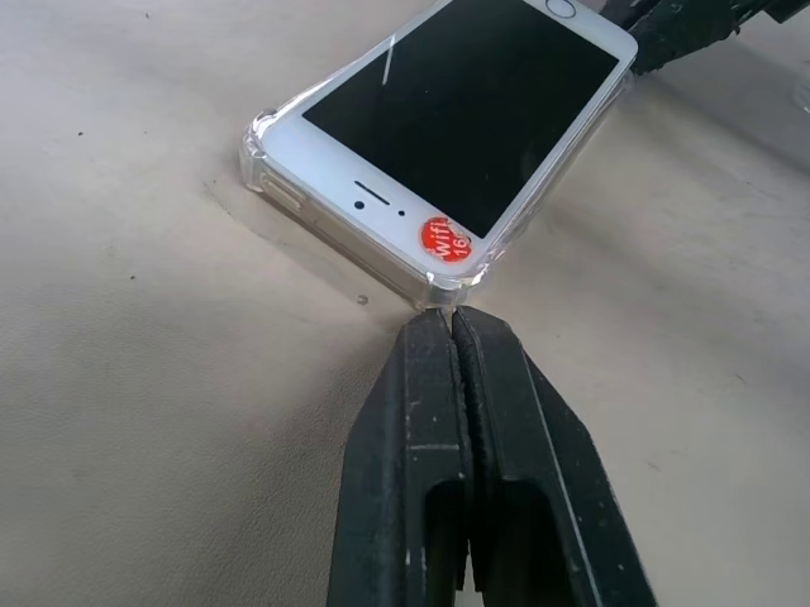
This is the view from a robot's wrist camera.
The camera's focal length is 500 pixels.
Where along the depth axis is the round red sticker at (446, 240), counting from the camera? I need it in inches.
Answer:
Approximately 4.1 inches.
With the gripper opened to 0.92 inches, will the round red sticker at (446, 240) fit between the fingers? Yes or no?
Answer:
Yes.
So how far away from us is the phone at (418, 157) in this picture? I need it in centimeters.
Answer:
Approximately 11.4 centimeters.
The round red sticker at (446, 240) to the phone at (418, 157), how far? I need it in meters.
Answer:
Approximately 0.023 meters.
